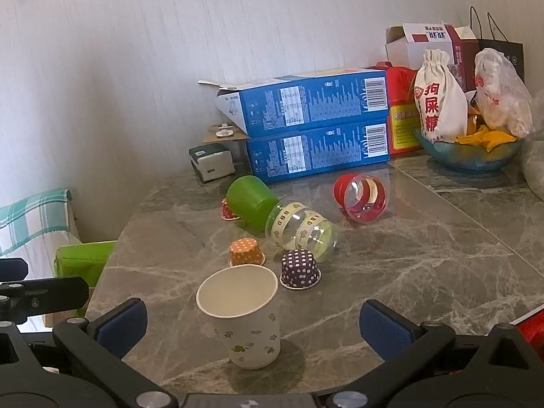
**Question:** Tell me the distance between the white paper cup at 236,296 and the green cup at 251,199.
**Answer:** about 24.0 cm

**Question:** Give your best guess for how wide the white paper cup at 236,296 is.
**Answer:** about 5.6 cm

